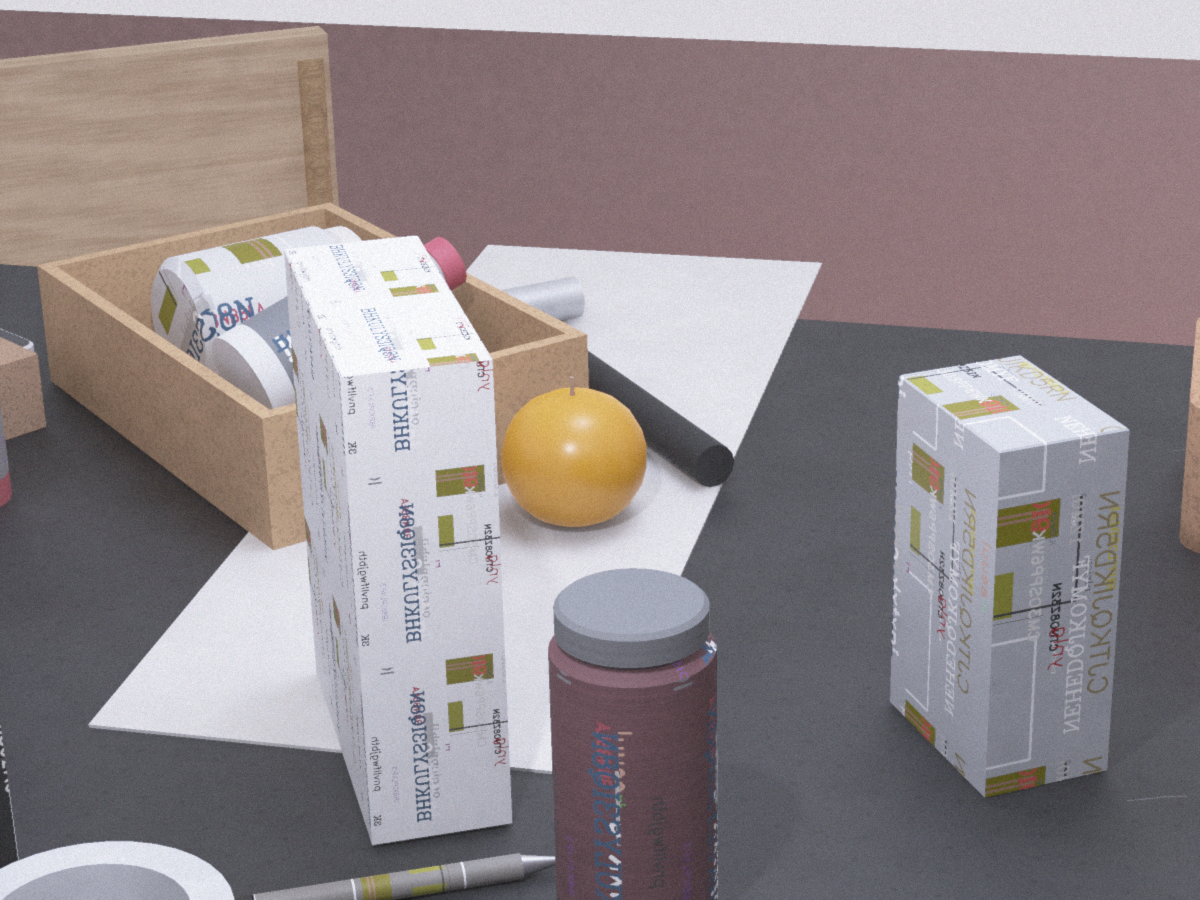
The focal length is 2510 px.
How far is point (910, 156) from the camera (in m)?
5.07
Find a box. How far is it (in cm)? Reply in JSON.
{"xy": [402, 535], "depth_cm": 100.1}
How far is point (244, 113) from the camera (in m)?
2.64
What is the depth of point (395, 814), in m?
1.05
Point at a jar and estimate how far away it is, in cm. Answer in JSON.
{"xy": [634, 738], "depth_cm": 93.8}
